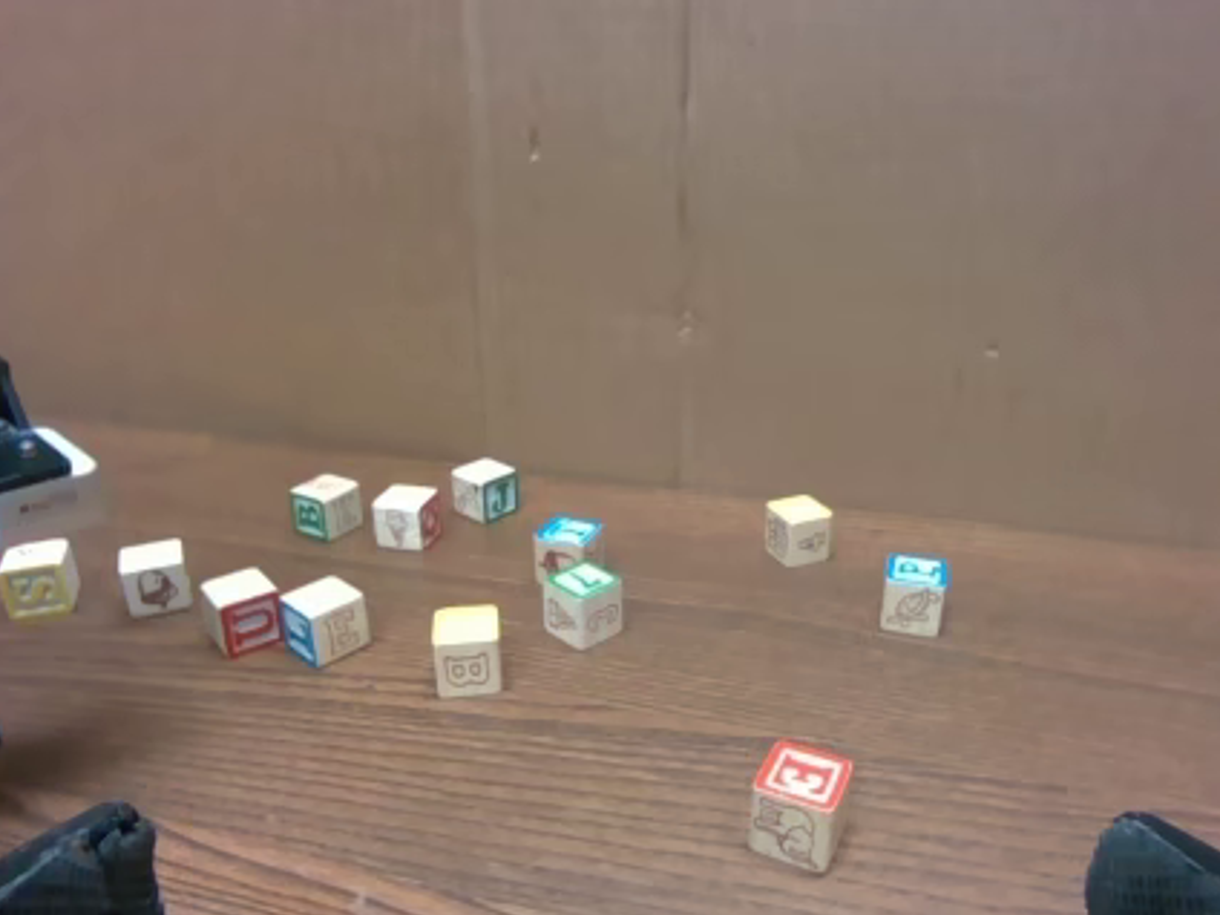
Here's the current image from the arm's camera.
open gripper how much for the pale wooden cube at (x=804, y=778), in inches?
approx. 1.2 in
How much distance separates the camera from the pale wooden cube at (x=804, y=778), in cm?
approx. 33.5 cm
